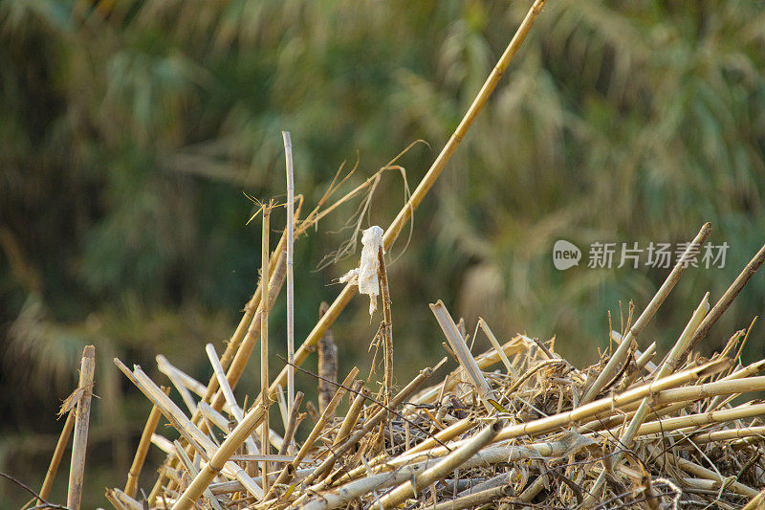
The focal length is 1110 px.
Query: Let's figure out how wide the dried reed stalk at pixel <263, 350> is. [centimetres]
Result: ~1.5 cm
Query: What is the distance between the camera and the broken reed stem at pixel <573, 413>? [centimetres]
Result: ~269.8 cm
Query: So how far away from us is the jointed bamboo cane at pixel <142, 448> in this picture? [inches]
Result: ~138.3 in
